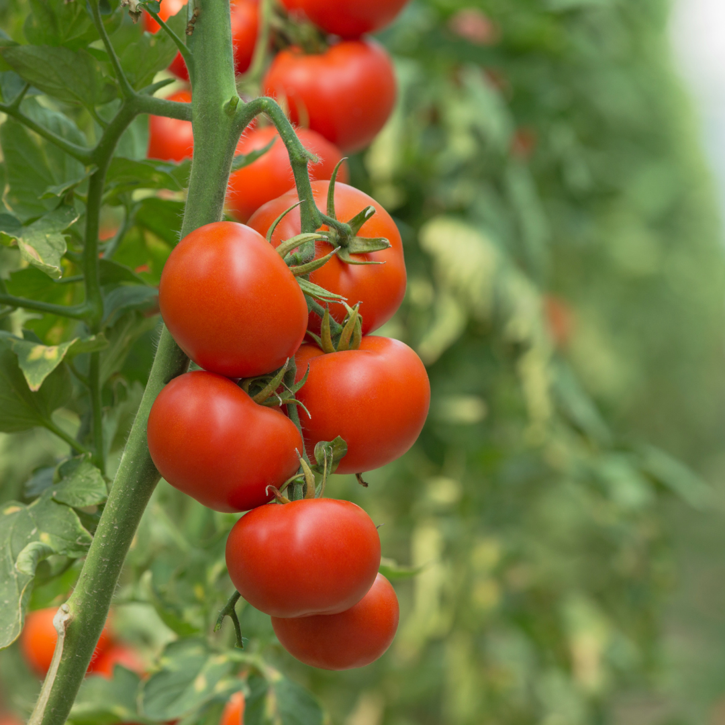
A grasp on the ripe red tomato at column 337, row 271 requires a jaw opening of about 7.3cm.
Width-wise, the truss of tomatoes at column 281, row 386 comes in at 11.8cm.
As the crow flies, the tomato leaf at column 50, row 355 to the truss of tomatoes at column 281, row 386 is 12.5cm.
